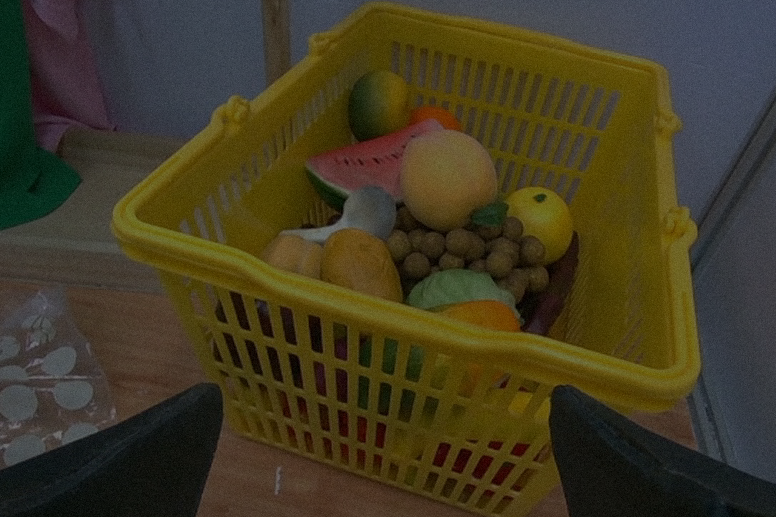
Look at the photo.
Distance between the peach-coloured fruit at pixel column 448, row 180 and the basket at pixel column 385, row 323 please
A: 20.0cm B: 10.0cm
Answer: A: 20.0cm
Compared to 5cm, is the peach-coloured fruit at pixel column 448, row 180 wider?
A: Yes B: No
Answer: A: Yes
